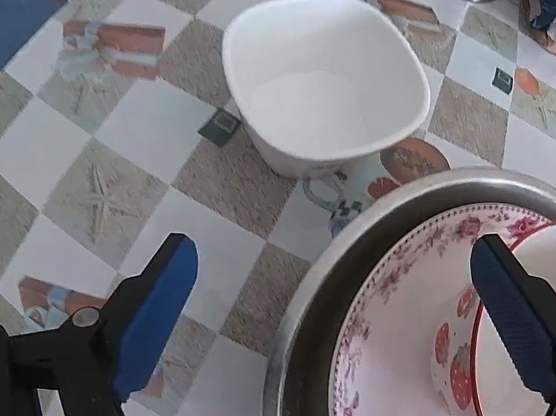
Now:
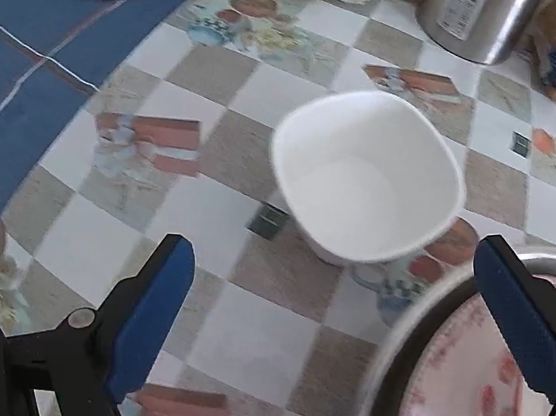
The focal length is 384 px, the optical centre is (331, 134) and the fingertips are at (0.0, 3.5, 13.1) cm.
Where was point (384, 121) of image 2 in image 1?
[350, 28]
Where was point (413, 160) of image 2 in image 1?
[379, 70]
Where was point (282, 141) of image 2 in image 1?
[234, 36]
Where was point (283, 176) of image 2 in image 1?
[233, 71]
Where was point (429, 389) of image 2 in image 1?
[374, 320]
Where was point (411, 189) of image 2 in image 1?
[375, 101]
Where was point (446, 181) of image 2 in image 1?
[413, 91]
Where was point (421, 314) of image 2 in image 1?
[368, 225]
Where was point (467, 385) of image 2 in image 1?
[420, 320]
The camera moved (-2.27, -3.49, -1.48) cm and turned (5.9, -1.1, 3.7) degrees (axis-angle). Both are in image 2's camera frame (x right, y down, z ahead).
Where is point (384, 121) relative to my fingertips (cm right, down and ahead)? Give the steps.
In image 1: (350, 28)
Lens distortion: small
Without the rotation = (350, 28) rotated by (-5.9, 1.1, -3.7) degrees = (351, 68)
Parallax in y = 68 - 121 = -53 px
Pixels from centre = 68 - 134 = -66 px
Depth = (focal length · move down - pixels from centre · move ahead) / parallax = (384 · (-3.49) - (-66) · (-1.48)) / (-53) = (-1340.16 - 97.68) / (-53) = -1437.84 / (-53) = 27.1 cm
Right of the camera = (x - centre x) · depth / focal length = (384 - 331) · 27.1 / 384 = 3.7 cm
Down from the camera = (y - centre y) · depth / focal length = (121 - 134) · 27.1 / 384 = -0.9 cm
From the fingertips = (right, down, depth) - fingertips = (3.7, -0.9, 27.1) - (0.0, 3.5, 13.1) = (3.7, -4.4, 14.0) cm
Between the fingers? no
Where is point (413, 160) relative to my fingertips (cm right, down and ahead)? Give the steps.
In image 1: (379, 70)
Lens distortion: small
Without the rotation = (379, 70) rotated by (-5.9, 1.1, -3.7) degrees = (383, 107)
Parallax in y = 107 - 160 = -53 px
Pixels from centre = 107 - 134 = -27 px
Depth = (focal length · move down - pixels from centre · move ahead) / parallax = (384 · (-3.49) - (-27) · (-1.48)) / (-53) = (-1340.16 - 39.96) / (-53) = -1380.12 / (-53) = 26.0 cm
Right of the camera = (x - centre x) · depth / focal length = (413 - 331) · 26.0 / 384 = 5.6 cm
Down from the camera = (y - centre y) · depth / focal length = (160 - 134) · 26.0 / 384 = 1.8 cm
From the fingertips = (right, down, depth) - fingertips = (5.6, 1.8, 26.0) - (0.0, 3.5, 13.1) = (5.6, -1.7, 12.9) cm
Between the fingers? no
